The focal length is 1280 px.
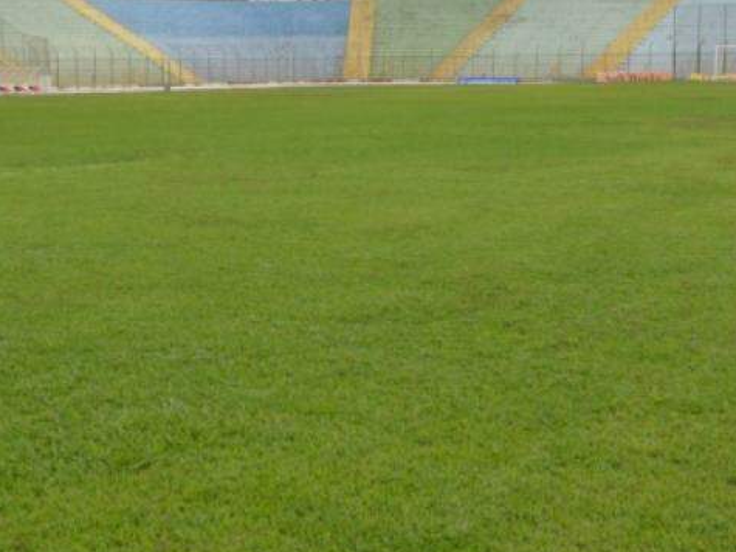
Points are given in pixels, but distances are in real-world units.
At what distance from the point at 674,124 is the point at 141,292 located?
18.3 metres

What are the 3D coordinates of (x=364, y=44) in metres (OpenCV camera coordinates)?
(-0.28, -11.93, 67.02)

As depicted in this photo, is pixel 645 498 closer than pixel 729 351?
Yes

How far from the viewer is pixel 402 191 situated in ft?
44.5

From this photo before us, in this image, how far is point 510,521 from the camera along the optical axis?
14.0 feet

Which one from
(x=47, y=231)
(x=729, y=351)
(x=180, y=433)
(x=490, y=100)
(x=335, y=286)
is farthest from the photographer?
(x=490, y=100)

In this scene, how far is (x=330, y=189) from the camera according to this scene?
541 inches

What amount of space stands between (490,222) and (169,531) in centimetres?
737

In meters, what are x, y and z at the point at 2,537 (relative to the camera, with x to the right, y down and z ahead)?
(-1.18, 0.85, 4.02)

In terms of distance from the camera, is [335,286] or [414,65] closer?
[335,286]

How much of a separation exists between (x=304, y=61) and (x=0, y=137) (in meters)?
43.7

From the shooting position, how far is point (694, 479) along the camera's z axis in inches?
188

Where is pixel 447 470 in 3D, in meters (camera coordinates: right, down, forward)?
(0.28, 0.72, 4.76)

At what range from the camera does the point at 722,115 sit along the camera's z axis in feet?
91.1

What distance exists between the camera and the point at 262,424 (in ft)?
17.3

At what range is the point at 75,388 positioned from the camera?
5711 millimetres

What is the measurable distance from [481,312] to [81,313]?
7.56ft

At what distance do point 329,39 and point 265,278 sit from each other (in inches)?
2354

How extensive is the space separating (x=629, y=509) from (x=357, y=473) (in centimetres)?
96

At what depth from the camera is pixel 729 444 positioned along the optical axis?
521 centimetres

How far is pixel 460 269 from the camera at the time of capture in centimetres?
888

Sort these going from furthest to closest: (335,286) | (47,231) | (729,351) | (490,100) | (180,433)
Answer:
(490,100), (47,231), (335,286), (729,351), (180,433)

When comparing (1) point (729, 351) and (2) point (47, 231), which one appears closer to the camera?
(1) point (729, 351)
